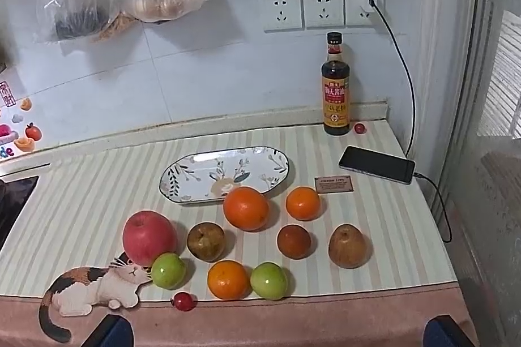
1. need distance the small red fruit at pixel <181, 301> to the big red apple at pixel <149, 235>
Give it in cm.
12.7 centimetres
2. Am I right that the bright orange at pixel <247, 209> is wider than 4 centimetres? Answer yes or no.
yes
